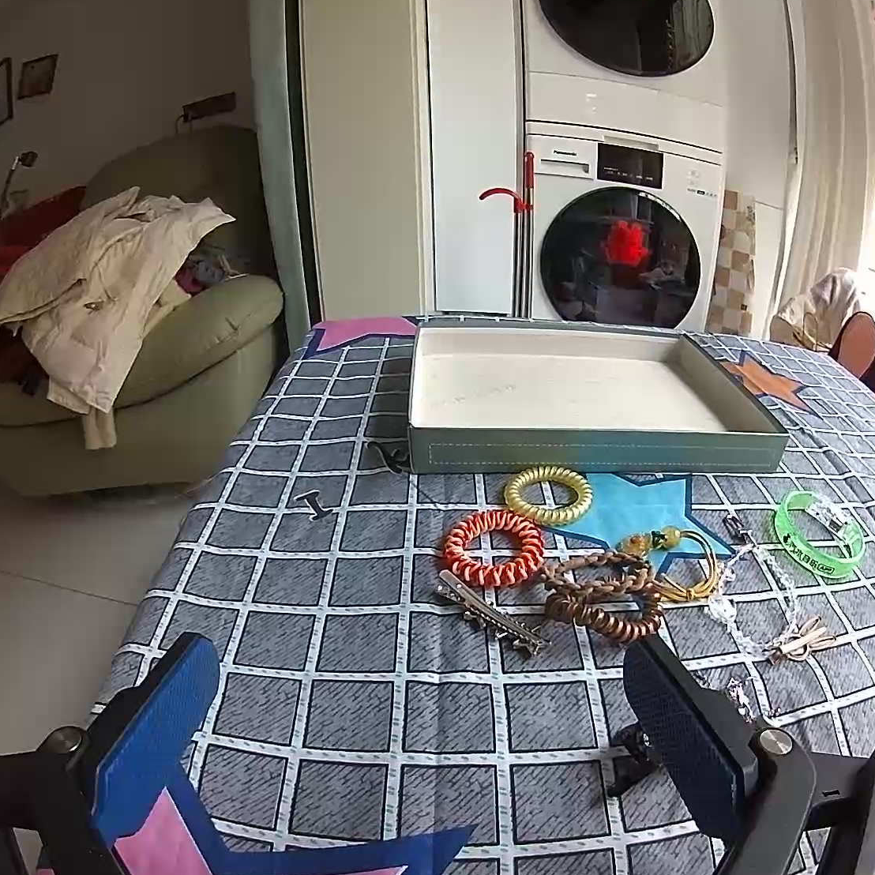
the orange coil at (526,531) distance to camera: 27 cm
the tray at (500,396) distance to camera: 40 cm
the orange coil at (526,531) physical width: 5 cm
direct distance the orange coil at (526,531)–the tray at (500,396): 17 cm
